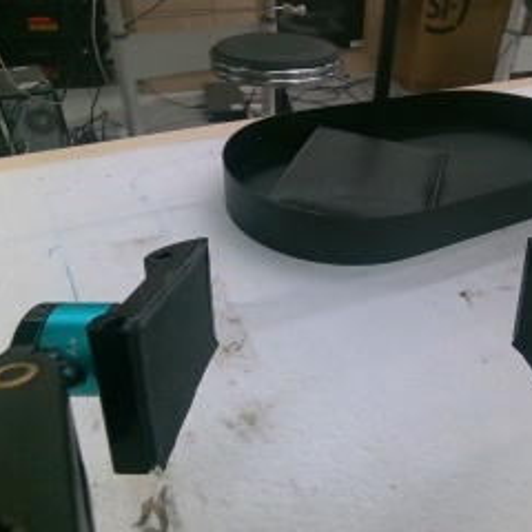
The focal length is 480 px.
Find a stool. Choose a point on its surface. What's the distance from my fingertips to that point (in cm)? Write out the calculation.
Where the fingertips would meet: pixel (364, 298), depth ≈ 11.4 cm
Stool: pixel (273, 60), depth ≈ 107.2 cm
Forward = object depth - fingertip depth = 107.2 - 11.4 = 95.8 cm
Right of the fingertips ≈ -12.2 cm
Down from the fingertips ≈ -46.6 cm
Distance = √(forward² + right² + down²) = √(95.8² + (-12.2)² + (-46.6)²) = 107.2 cm
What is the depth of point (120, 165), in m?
0.348
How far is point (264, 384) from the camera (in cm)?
19.4
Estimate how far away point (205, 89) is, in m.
2.271
